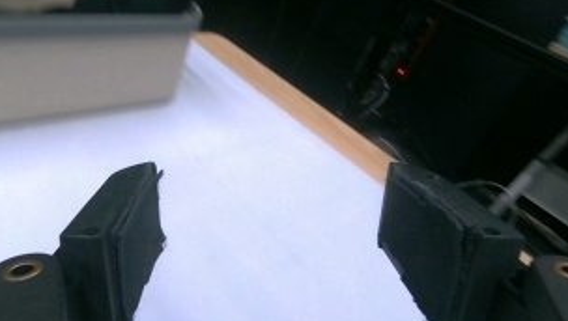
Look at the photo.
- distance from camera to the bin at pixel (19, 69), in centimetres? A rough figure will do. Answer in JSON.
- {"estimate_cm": 27}
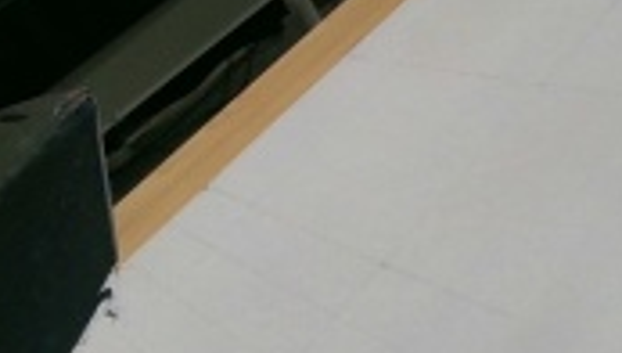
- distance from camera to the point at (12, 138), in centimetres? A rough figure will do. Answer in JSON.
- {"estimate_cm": 9}
